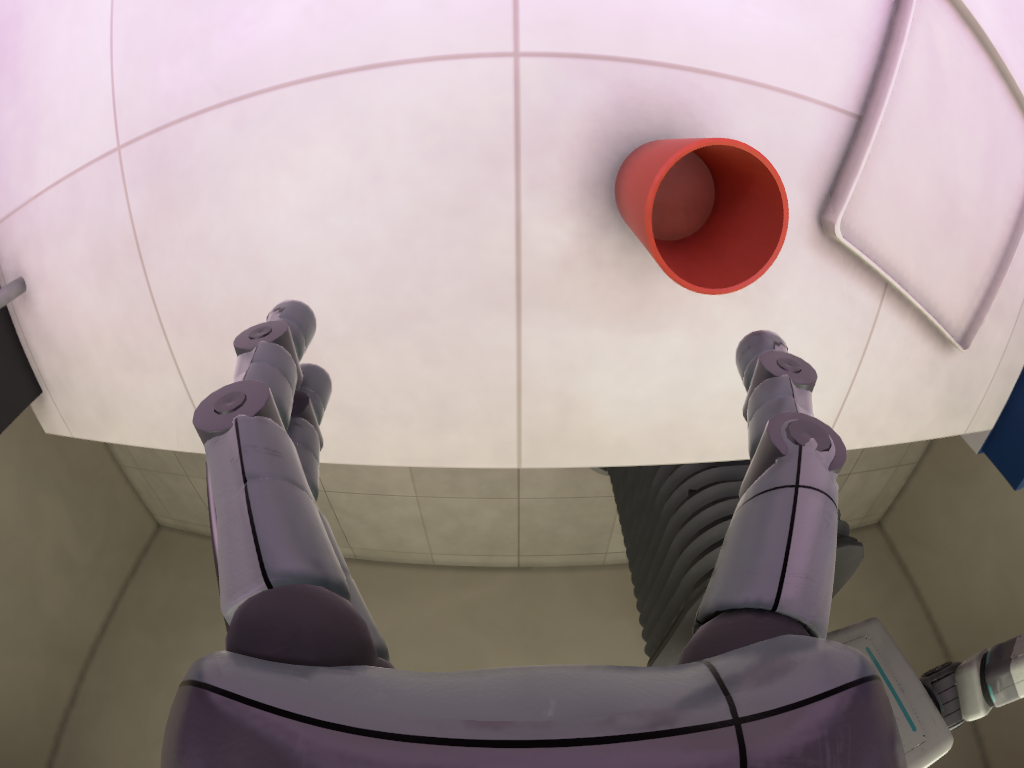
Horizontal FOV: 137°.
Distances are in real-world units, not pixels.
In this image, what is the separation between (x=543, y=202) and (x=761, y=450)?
0.653 ft

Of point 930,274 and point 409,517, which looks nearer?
point 930,274

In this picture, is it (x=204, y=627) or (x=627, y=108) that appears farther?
(x=204, y=627)

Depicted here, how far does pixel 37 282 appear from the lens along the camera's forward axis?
0.789ft

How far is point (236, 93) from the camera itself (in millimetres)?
187

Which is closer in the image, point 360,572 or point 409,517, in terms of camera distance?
point 409,517

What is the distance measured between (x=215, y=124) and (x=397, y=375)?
223 millimetres

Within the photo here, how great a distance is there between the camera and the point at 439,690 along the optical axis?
3.2 cm

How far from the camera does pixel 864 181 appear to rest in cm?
20.4

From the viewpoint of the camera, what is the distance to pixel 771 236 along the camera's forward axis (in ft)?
0.56

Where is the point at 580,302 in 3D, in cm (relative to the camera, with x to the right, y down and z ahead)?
(4.4, -5.2, 27.0)

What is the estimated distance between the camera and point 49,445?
3.796 ft

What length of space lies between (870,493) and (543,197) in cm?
249.5

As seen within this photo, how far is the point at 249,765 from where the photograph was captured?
1.9 cm

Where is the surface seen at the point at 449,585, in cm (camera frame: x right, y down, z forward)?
(-28.5, 91.9, 179.8)

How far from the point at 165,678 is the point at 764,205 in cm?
244.8

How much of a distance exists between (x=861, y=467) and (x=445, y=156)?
7.404ft

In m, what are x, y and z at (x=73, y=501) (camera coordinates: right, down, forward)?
(-2.178, 0.584, 1.272)

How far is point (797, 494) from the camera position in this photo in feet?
0.20

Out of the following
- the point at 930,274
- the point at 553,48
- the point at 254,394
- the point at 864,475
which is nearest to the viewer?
the point at 254,394

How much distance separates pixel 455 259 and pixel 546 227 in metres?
0.06

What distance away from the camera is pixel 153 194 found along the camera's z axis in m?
0.22

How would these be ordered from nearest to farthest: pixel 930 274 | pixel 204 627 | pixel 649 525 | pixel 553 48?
1. pixel 553 48
2. pixel 930 274
3. pixel 649 525
4. pixel 204 627
